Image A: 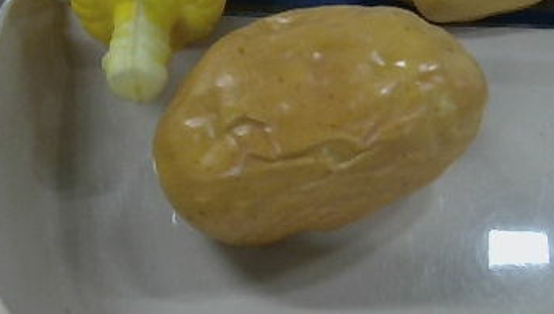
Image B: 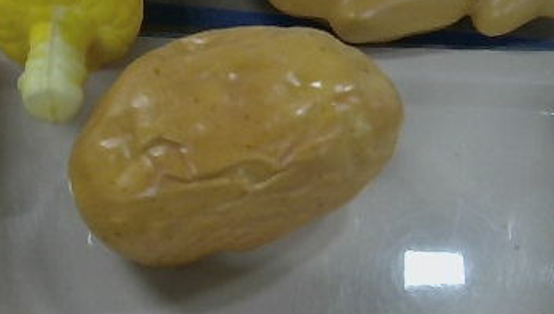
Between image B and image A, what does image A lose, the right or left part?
Right.
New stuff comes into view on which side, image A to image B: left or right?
Right.
